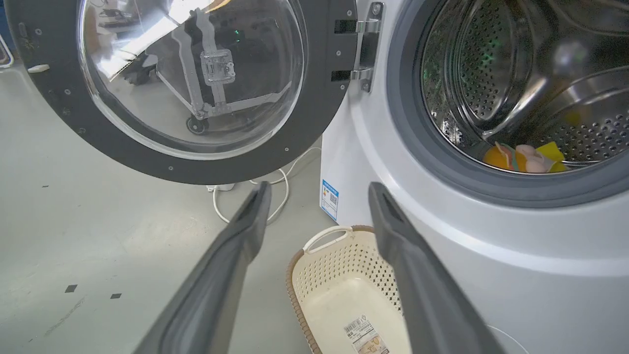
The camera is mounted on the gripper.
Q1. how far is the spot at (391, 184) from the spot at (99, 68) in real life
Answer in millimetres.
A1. Estimated: 487 mm.

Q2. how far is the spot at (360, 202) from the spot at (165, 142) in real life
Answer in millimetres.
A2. Estimated: 399 mm.

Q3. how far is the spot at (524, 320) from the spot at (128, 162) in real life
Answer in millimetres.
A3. Estimated: 652 mm.

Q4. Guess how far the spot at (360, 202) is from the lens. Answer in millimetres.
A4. Roughly 553 mm.

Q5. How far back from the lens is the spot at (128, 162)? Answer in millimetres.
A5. That's 393 mm.

